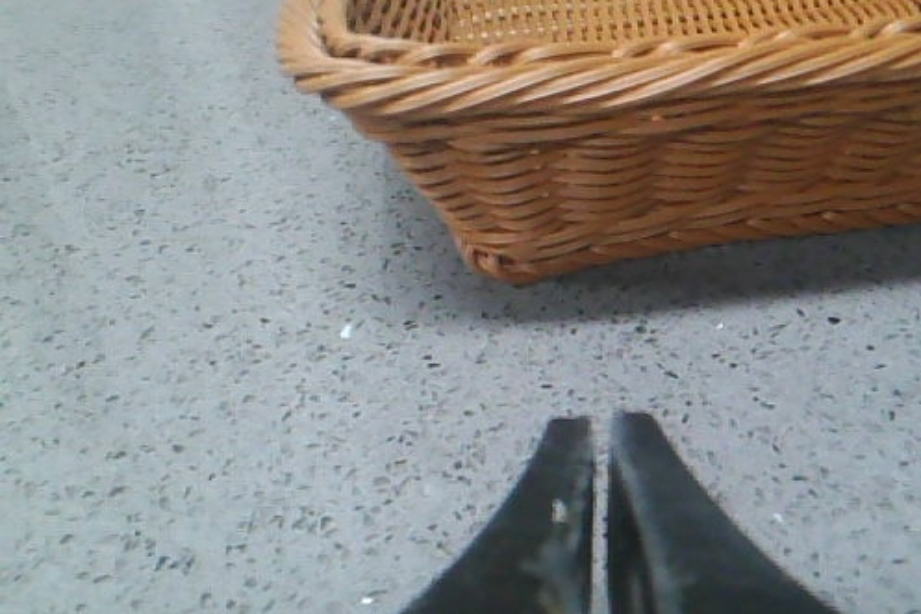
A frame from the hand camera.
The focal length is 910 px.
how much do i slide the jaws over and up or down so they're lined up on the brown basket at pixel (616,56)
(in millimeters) right by 6, up by 49
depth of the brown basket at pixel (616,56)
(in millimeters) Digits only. 169
